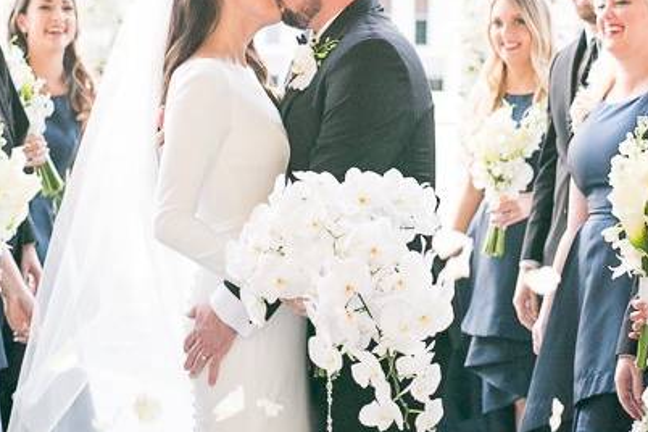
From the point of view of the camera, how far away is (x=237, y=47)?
11.9ft

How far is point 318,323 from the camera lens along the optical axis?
3177 mm

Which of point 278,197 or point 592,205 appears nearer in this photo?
point 278,197

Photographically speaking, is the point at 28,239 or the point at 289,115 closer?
the point at 289,115

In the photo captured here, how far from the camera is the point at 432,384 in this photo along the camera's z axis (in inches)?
129

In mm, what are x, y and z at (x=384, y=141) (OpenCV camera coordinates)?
(133, -165, 3559)

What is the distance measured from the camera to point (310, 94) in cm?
362

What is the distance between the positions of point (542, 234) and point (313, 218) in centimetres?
174

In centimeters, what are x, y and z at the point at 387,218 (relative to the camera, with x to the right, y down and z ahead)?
(13, 0, 322)

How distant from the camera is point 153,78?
3734mm

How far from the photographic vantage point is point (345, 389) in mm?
3582

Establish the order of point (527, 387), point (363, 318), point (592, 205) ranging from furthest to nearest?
point (527, 387)
point (592, 205)
point (363, 318)

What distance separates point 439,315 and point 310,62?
0.74m

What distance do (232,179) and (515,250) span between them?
1893 millimetres

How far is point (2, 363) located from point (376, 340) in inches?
60.7

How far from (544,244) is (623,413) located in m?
0.87

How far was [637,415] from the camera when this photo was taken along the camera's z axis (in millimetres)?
3792

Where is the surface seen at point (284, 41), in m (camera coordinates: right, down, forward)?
(-1.49, -6.58, 60.57)

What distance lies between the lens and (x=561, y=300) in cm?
434

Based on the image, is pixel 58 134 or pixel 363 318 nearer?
pixel 363 318

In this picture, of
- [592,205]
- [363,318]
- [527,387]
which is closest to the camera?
[363,318]

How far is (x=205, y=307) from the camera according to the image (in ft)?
11.7

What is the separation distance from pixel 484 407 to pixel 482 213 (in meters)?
0.72
